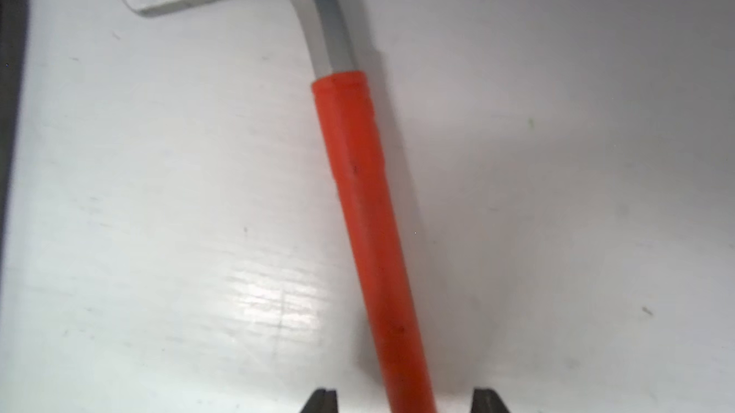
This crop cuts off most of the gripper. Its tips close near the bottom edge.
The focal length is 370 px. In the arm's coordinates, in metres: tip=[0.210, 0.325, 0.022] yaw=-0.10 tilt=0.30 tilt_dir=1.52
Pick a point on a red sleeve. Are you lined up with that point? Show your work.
Red sleeve: pixel (379, 243)
Spot straight below the gripper: (397, 398)
Gap right in the image ~ -0.005 m
Gap up in the image ~ 0.041 m
Image right, in the arm's axes = (cos(yaw), sin(yaw)) = (cos(-0.10), sin(-0.10)) = (0.995, -0.100)
Image up, in the arm's axes = (-sin(yaw), cos(yaw)) = (0.100, 0.995)
Move = gap right * image right + gap up * image up = -0.005 * (0.995, -0.100) + 0.041 * (0.100, 0.995) = (-0.001, 0.041) m
Target = tip + move = (0.210, 0.325) + (-0.001, 0.041) = (0.209, 0.366) m
Distance to move = sqrt((-0.001)**2 + 0.041**2) = 0.041 m
Lined up (within 0.02 m)? 0.041 >= 0.02, so no
